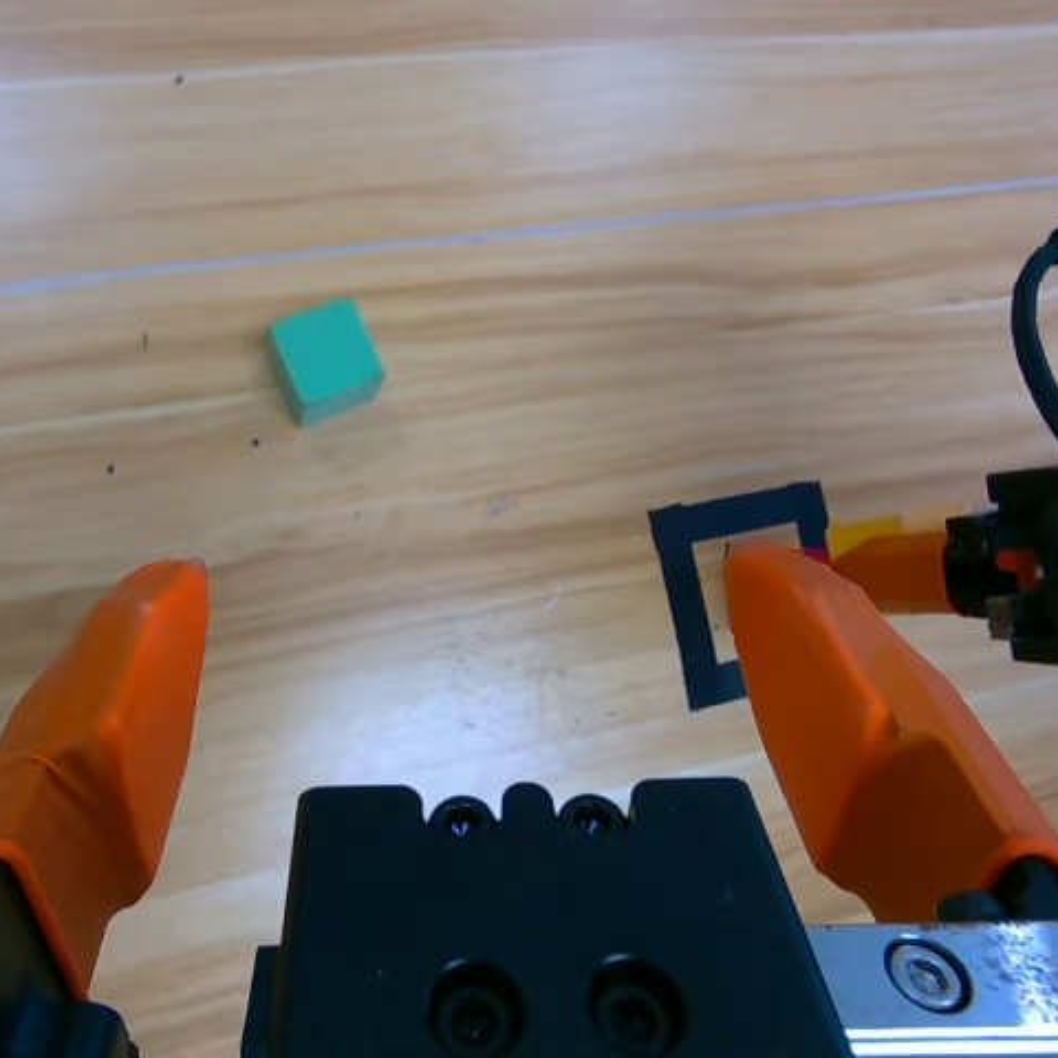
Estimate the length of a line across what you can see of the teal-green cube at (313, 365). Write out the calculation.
True size ≈ 4.3 cm
Edges: (280, 379), (370, 343)
Size in the image = √((370 − 280)² + (379 − 343)²) = 97 px
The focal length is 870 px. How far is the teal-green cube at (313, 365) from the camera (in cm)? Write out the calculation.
Distance = focal length × true size / size in the image = 870 × 4.3 / 97 = 38.6 cm
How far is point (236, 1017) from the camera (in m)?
0.376
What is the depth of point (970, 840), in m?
0.086
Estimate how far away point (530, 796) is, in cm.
8.3
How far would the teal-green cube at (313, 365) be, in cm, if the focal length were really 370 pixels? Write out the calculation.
Distance = focal length × true size / size in the image = 370 × 4.3 / 97 = 16.4 cm
